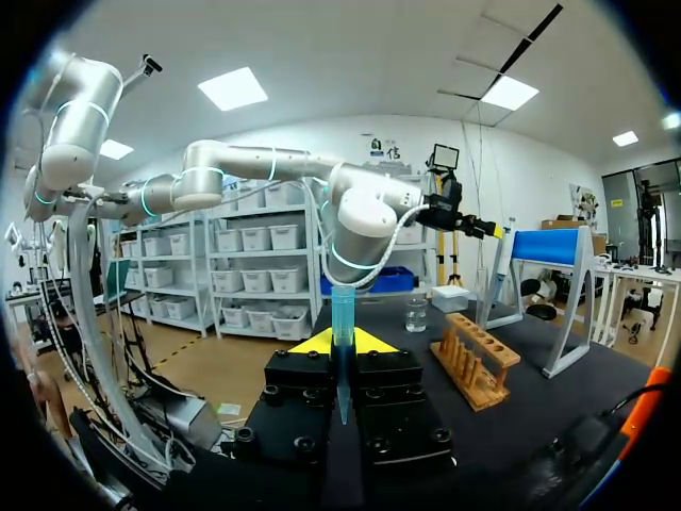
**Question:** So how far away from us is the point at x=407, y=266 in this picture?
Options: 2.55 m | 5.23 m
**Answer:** 2.55 m

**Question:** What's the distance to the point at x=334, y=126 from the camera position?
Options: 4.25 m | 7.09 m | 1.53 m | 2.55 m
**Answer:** 2.55 m

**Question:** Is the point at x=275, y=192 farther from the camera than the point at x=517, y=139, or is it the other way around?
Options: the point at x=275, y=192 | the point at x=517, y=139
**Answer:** the point at x=517, y=139

